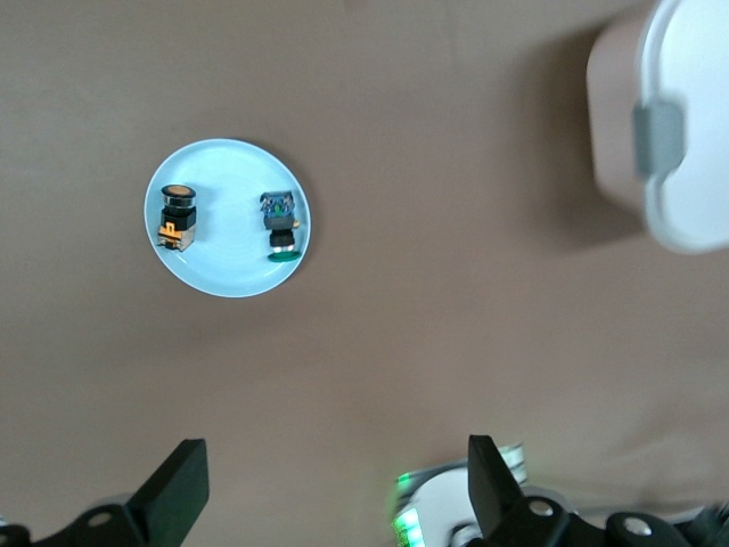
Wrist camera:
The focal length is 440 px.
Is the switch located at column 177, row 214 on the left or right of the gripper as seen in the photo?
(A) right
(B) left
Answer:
(B) left
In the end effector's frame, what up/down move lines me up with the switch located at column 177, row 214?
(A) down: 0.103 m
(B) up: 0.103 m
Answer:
(B) up: 0.103 m
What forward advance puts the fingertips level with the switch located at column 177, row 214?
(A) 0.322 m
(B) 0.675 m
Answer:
(A) 0.322 m
